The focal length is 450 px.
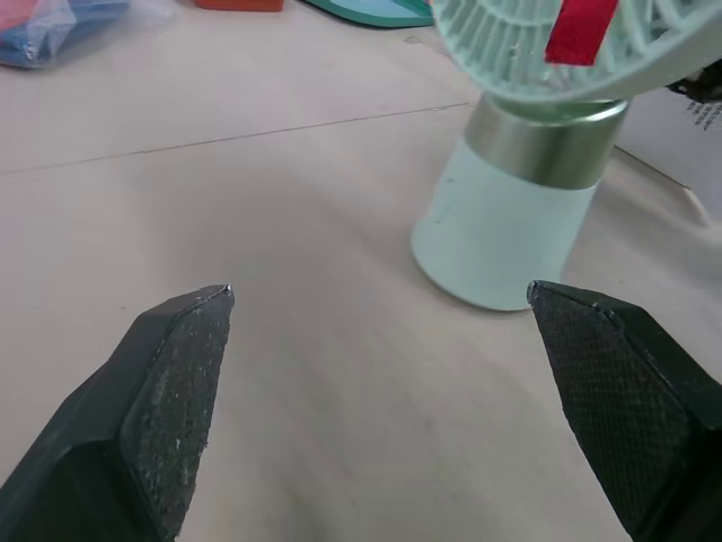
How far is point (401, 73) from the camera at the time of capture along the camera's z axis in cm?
42.5

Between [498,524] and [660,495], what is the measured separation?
0.098m

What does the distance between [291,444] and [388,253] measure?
0.374 feet

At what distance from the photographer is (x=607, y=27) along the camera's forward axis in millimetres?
120

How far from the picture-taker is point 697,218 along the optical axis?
0.340m

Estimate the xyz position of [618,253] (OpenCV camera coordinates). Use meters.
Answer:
(0.163, -0.009, 0.280)

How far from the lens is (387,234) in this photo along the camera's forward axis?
248 millimetres

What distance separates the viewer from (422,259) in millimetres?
233

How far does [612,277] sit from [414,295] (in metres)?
0.128

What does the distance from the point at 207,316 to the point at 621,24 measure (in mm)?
131

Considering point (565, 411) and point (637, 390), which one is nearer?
point (637, 390)

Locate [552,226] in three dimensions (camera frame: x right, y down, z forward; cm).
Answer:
(8.7, -1.9, 20.4)

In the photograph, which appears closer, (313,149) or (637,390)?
(637,390)

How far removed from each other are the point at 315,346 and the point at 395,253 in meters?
0.075

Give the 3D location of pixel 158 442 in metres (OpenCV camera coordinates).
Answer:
(-0.029, 0.025, 0.063)

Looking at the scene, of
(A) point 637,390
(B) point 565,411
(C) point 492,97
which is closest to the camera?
(A) point 637,390

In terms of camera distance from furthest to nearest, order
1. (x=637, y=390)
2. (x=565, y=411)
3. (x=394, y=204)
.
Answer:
1. (x=394, y=204)
2. (x=565, y=411)
3. (x=637, y=390)

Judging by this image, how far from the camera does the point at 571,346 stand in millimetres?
85

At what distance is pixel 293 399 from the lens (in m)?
0.167

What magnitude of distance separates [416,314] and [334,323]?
0.131 ft

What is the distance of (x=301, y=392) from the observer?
169mm

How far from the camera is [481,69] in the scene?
16.9 cm

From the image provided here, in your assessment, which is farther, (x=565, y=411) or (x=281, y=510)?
(x=281, y=510)
